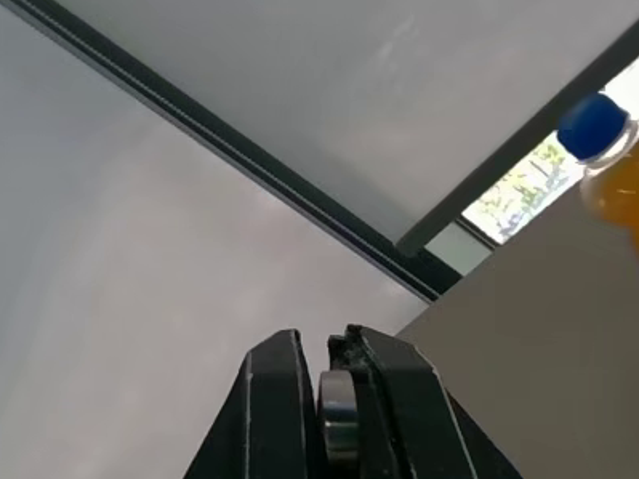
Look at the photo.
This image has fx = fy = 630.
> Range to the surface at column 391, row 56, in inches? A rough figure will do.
Roughly 28 in from the viewpoint.
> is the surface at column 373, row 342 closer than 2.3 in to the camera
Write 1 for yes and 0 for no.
0
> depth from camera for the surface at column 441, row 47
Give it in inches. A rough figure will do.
Depth: 28 in.
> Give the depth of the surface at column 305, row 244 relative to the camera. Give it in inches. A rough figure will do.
34 in, roughly.
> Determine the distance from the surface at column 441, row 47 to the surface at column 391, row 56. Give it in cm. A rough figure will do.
They're about 5 cm apart.
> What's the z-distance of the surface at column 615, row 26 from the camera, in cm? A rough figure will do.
Looks like 67 cm.
